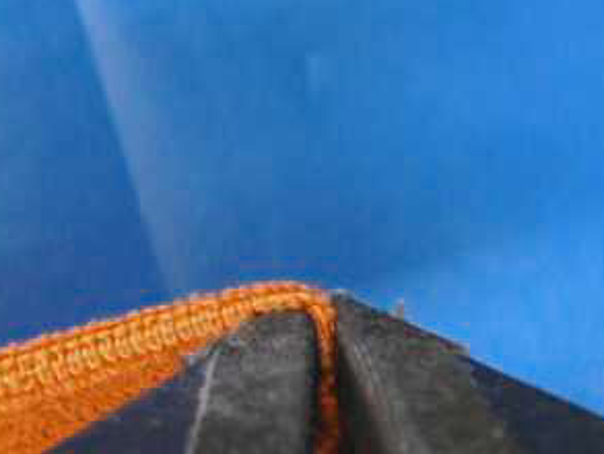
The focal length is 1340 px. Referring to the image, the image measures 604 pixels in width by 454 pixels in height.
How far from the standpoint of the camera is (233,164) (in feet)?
0.811

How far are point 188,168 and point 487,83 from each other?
0.060 meters

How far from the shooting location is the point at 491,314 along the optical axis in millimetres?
251

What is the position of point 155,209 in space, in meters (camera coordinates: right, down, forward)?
(-0.027, -0.003, 0.243)

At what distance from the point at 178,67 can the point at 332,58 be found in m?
0.029

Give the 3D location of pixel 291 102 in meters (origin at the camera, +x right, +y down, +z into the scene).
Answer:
(-0.002, -0.023, 0.251)

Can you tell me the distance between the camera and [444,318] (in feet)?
0.819

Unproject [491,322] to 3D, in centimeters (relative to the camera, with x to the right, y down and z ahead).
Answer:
(3.5, 1.8, 25.1)

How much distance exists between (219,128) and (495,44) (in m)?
0.057

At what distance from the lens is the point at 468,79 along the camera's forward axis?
0.258 meters

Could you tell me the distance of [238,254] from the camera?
245 millimetres

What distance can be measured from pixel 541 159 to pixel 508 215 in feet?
0.042

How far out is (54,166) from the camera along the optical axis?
0.240 meters

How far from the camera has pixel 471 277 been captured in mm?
252

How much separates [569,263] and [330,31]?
0.207 ft

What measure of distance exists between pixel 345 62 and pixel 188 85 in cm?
3.0

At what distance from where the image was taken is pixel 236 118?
0.249 m

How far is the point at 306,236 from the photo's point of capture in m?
0.248
